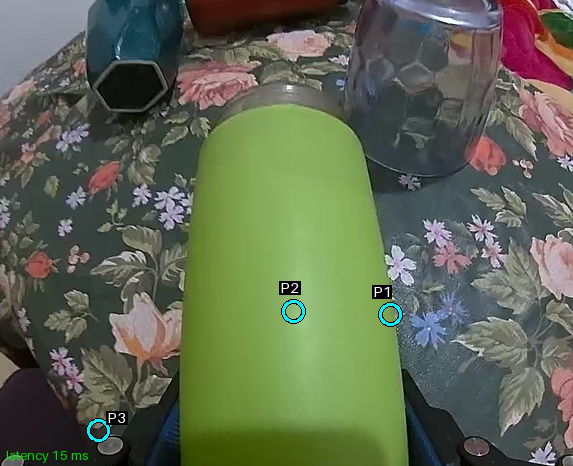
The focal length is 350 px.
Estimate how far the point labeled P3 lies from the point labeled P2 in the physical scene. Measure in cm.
About 11.5 centimetres.
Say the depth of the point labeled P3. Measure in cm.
I'd say 12.0 centimetres.
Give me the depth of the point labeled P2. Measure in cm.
7.6 centimetres from the camera.
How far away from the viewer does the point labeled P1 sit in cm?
9.0 centimetres.
